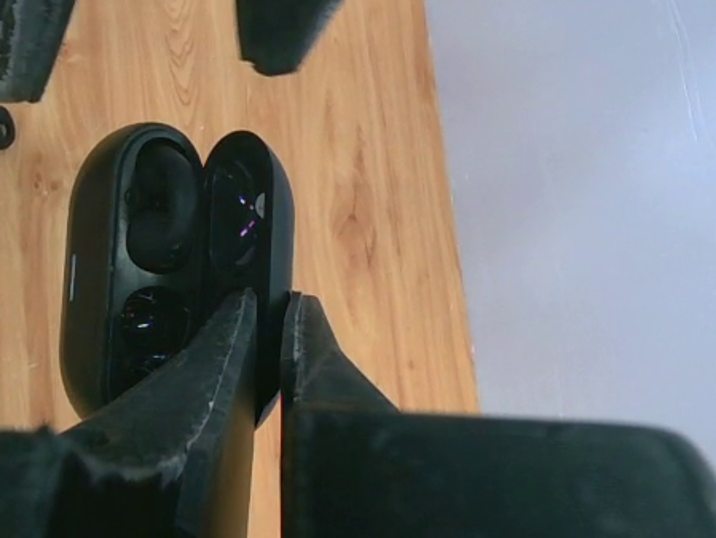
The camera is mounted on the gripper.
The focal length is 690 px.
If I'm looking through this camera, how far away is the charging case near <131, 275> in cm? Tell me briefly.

Close to 13.8 cm.

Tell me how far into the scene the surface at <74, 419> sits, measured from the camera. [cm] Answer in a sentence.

Its depth is about 39.6 cm.

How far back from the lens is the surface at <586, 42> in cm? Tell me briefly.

Approximately 62.5 cm.

